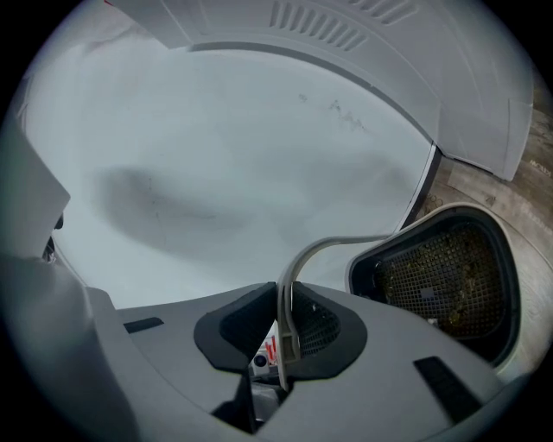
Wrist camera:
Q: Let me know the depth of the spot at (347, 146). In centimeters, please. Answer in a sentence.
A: That's 25.0 centimeters.
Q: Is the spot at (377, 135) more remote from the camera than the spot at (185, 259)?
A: no
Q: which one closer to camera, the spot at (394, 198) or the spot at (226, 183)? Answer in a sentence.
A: The nearer one is the spot at (226, 183).
